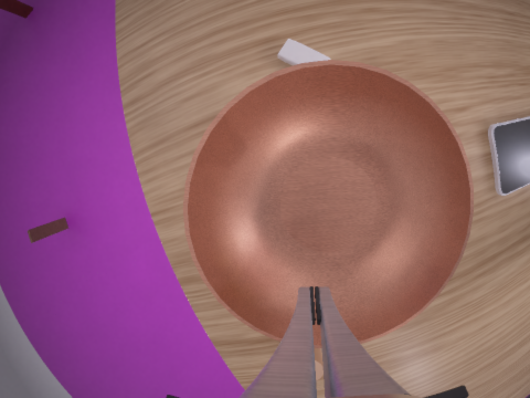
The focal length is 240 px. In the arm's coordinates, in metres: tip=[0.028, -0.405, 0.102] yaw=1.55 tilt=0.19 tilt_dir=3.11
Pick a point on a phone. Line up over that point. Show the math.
Phone: pixel (525, 150)
Where the gripper would land: (309, 251)
Error right in the image ≈ 0.221 m
Error up in the image ≈ 0.096 m
Image right, in the arm's axes = (cos(yaw), sin(yaw)) = (cos(1.55), sin(1.55)) = (0.021, 1.000)
Image up, in the arm's axes = (-sin(yaw), cos(yaw)) = (-1.000, 0.021)
Move = error right × image right + error up × image up = 0.221 × (0.021, 1.000) + 0.096 × (-1.000, 0.021) = (-0.091, 0.223) m
Goal = tip + move = (0.028, -0.405) + (-0.091, 0.223) = (-0.063, -0.182) m
Length of the move = √((-0.091)² + 0.223²) = 0.241 m
Lined up to begin with (within 0.02 m)? 0.241 ≥ 0.02, so no
